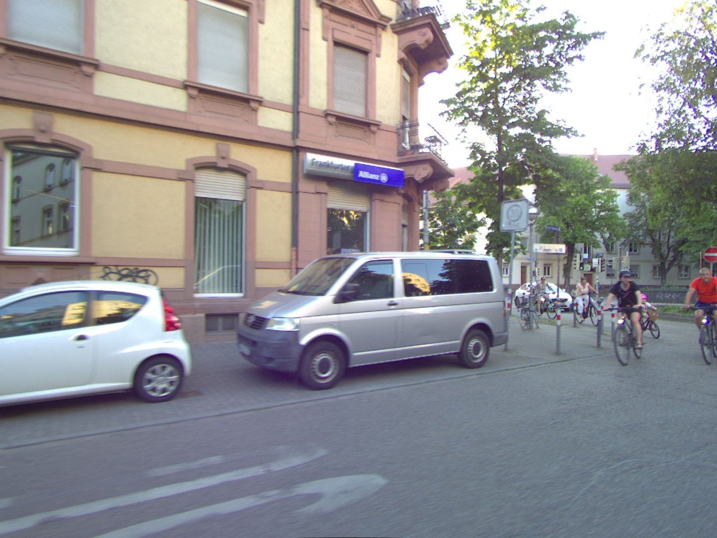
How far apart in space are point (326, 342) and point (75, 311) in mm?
3080

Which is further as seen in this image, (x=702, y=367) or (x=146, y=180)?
(x=146, y=180)

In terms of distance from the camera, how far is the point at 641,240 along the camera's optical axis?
54.1 meters

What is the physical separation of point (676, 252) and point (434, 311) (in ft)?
191

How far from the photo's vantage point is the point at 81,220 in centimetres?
857

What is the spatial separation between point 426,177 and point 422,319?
25.4 feet

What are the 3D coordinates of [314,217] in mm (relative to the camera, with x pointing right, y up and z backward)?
(-1106, 1255, -11137)

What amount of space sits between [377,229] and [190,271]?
16.5ft

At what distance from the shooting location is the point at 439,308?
7299 mm

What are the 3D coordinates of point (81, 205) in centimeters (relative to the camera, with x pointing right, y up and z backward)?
(-545, 120, -861)

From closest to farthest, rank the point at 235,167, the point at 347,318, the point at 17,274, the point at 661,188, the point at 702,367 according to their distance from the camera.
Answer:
the point at 347,318 < the point at 702,367 < the point at 17,274 < the point at 235,167 < the point at 661,188

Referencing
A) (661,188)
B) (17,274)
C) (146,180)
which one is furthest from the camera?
(661,188)

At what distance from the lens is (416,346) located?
722 centimetres

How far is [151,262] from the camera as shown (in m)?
9.26

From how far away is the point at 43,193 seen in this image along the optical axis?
12.4 metres

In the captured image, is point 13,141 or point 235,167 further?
point 235,167

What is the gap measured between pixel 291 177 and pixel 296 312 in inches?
219

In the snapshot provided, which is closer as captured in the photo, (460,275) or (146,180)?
(460,275)

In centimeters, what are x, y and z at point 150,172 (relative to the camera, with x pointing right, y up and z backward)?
(-439, 196, -926)

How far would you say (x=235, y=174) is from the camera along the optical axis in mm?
10428

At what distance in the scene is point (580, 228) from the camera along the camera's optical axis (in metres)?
47.2

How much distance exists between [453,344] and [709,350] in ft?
17.0

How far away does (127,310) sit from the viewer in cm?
542
